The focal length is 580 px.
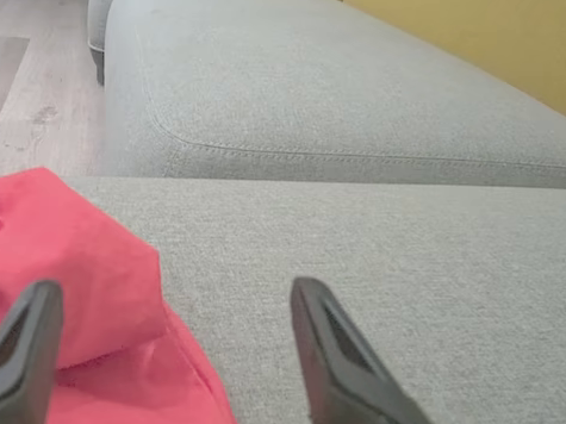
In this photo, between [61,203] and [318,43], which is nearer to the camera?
[61,203]

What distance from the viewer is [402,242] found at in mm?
326

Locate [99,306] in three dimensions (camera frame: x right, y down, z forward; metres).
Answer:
(-0.052, 0.027, 0.160)

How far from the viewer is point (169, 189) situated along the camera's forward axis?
0.348m

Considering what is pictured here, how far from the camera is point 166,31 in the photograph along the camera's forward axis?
865 mm

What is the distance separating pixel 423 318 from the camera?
259 millimetres

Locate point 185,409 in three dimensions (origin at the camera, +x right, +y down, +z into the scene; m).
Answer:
(-0.029, 0.060, 0.172)

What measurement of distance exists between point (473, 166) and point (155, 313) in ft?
1.709

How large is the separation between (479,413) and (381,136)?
429mm

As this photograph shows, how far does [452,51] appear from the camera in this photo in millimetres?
1122

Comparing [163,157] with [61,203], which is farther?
[163,157]

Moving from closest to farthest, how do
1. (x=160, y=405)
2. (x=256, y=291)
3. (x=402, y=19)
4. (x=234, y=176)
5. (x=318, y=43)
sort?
(x=160, y=405), (x=256, y=291), (x=234, y=176), (x=318, y=43), (x=402, y=19)

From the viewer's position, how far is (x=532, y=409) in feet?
0.732

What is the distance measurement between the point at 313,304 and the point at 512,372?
171mm

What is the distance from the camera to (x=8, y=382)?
0.069 m

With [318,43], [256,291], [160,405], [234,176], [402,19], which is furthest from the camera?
[402,19]

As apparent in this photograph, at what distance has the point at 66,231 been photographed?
0.532 feet

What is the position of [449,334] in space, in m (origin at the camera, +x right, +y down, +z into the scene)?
(0.068, 0.051, 0.254)

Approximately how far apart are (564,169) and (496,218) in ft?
1.112

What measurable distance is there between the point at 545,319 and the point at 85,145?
3.870 feet

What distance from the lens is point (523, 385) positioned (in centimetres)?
23.4

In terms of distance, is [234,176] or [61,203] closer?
[61,203]

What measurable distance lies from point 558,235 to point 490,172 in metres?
0.280
